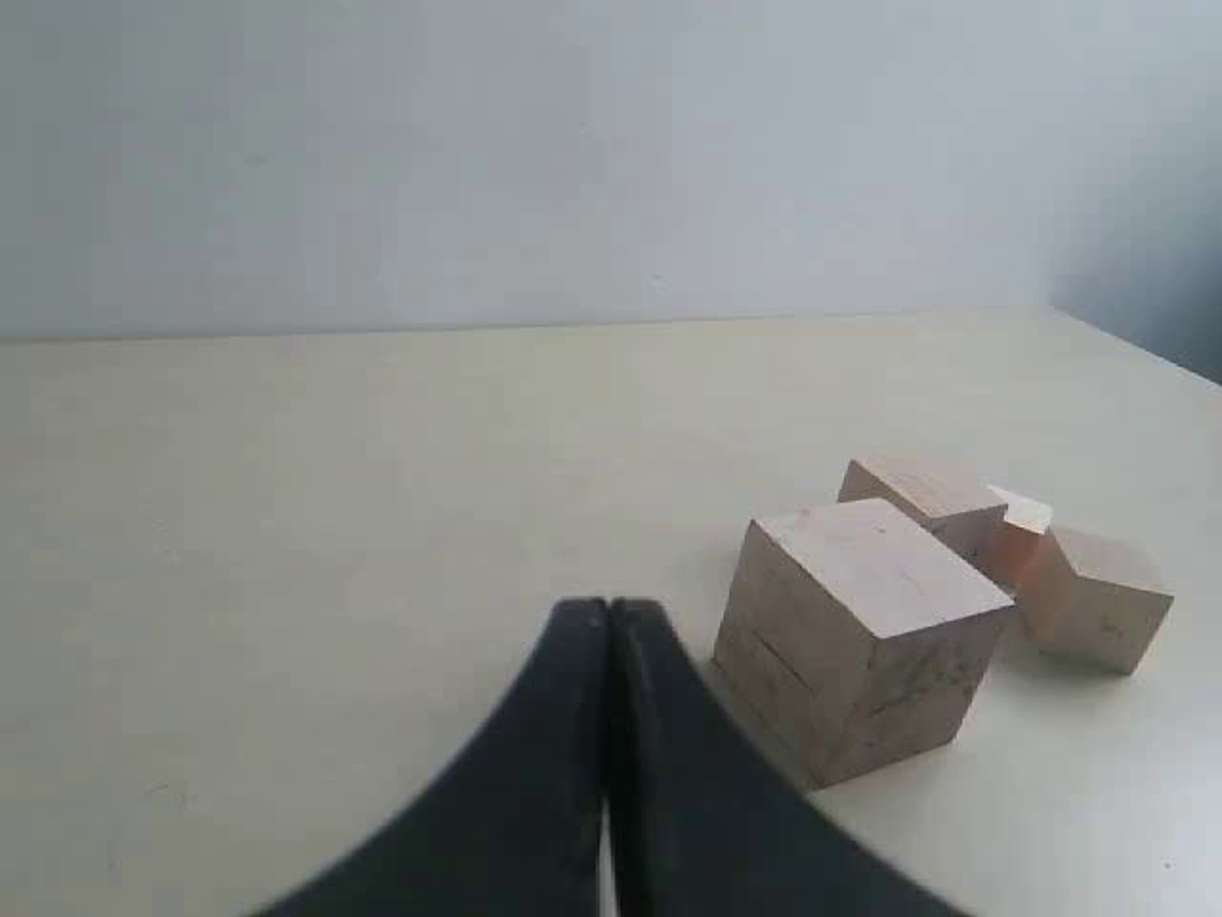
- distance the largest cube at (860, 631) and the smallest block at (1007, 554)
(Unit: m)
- approx. 0.220 m
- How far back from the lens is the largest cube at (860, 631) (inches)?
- approx. 13.8 in
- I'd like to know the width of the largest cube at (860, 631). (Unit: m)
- approx. 0.119 m
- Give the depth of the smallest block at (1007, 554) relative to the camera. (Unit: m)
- approx. 0.529 m
